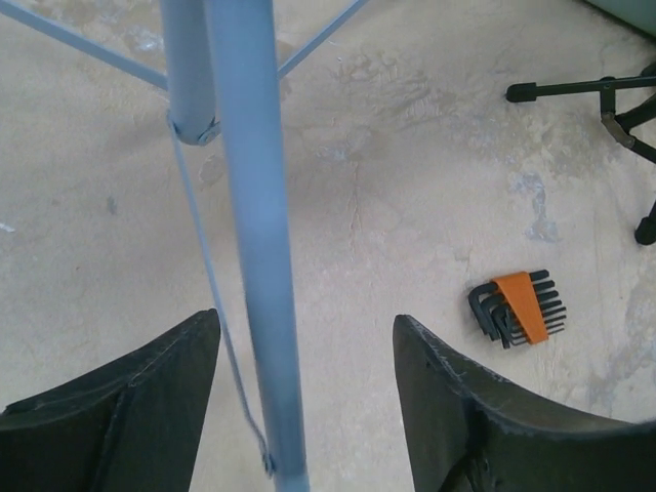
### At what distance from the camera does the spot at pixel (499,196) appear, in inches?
I'd estimate 13.1 in.

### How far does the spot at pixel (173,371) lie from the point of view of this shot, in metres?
Somewhere near 0.102 m.

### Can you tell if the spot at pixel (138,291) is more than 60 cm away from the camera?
Nope

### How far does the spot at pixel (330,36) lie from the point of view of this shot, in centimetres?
It's about 31.4 cm away.

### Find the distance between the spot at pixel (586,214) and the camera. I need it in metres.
Maybe 0.354 m.

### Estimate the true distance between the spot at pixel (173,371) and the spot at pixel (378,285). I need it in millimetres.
Looks like 201 mm.

